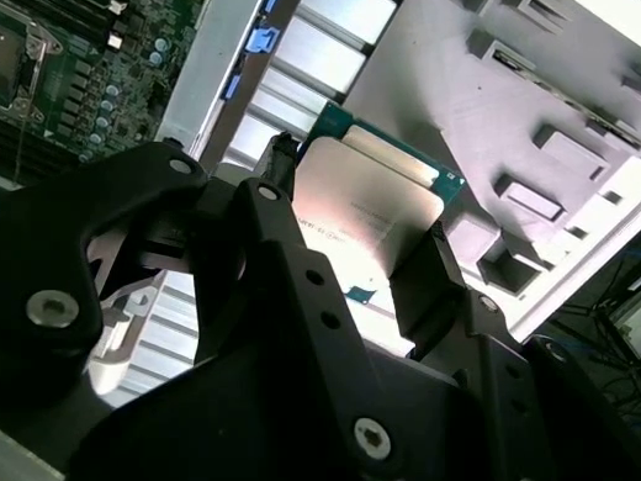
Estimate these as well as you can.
Of the spot at [207, 79] and the cpu at [367, 206], which lies nearer to the camera? Answer: cpu at [367, 206]
Give me the depth of the spot at [97, 237]. Give it in cm. Digits only. Answer: 8.4
Camera distance of the spot at [425, 202] (cm)? Digits only. Answer: 15.1
I'm trying to tell which is farther from the camera, the spot at [314, 114] or the spot at [420, 234]. Answer: spot at [314, 114]
Estimate depth: the spot at [510, 249]. Give it in cm. Digits only. Answer: 39.3
distance camera the spot at [588, 61]
Give it in cm. Digits only. Answer: 34.4
